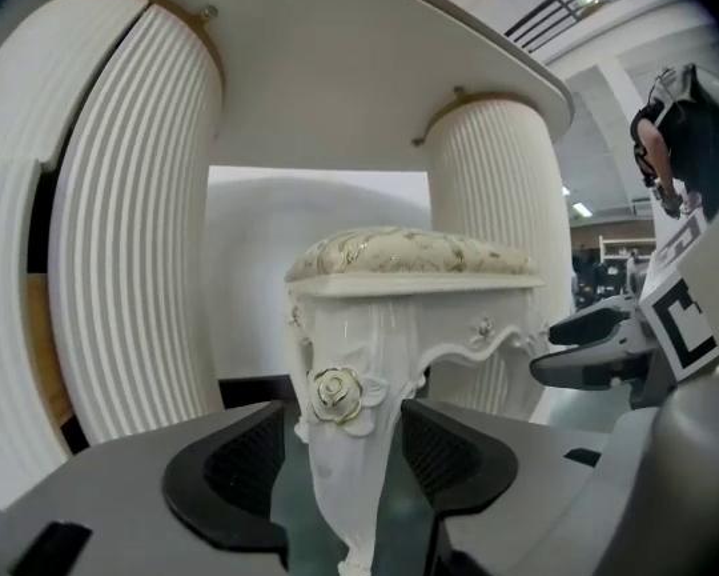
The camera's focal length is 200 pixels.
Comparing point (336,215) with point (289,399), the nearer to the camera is point (289,399).
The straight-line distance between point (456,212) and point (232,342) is 0.585 m.
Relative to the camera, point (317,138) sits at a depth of 0.381 m.
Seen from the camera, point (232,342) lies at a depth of 0.446 m.
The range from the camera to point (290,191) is 0.527 m.
